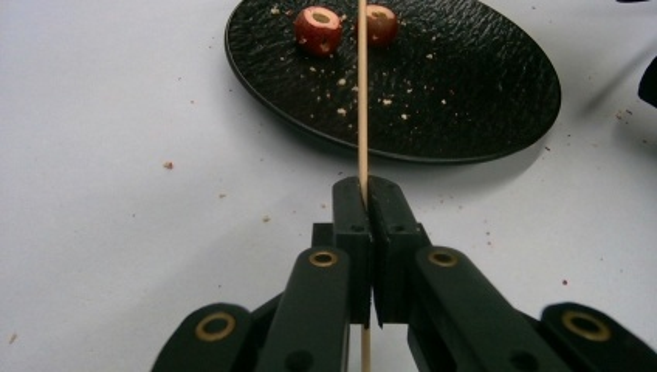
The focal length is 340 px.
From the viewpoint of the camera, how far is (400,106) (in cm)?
19.4

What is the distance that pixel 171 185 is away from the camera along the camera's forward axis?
0.156 metres

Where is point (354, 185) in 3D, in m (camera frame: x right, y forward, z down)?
(0.008, 0.101, 0.000)

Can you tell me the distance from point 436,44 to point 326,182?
0.149 meters

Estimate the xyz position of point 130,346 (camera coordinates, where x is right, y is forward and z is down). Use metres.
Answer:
(-0.068, 0.115, 0.055)

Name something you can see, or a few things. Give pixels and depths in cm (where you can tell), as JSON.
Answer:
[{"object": "white counter", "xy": [116, 155], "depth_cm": 16.3}, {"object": "wooden skewer", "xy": [361, 93]}, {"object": "black plate", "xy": [479, 86], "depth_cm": 21.4}]

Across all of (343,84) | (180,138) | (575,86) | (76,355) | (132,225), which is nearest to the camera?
(76,355)

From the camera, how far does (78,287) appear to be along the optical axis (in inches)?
4.90

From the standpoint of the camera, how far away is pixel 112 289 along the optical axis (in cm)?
12.5

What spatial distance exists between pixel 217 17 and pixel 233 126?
0.118 metres

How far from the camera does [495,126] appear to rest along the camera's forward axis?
7.21 inches

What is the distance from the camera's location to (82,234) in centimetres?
13.7

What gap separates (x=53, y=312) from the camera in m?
0.119

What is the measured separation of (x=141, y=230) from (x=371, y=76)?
0.503 feet

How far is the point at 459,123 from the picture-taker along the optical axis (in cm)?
18.6

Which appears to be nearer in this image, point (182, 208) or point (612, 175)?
point (182, 208)

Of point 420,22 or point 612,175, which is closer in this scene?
point 612,175

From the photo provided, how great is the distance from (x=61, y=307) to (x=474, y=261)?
16.4cm
